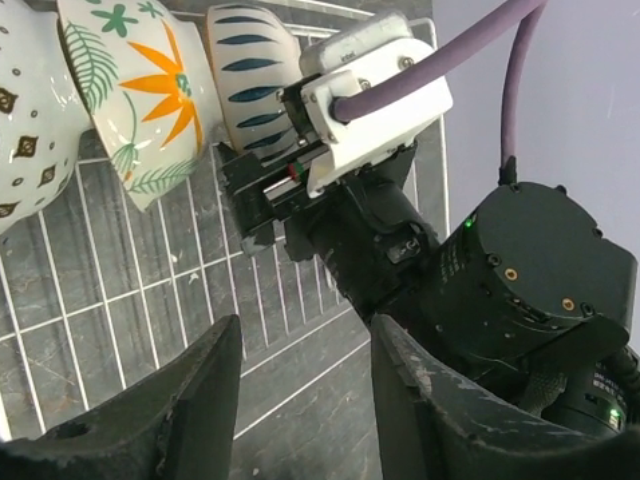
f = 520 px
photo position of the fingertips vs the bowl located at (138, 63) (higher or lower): Lower.
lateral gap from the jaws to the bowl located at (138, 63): Left: 2.8 in.
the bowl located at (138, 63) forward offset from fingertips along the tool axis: 5.0 in.
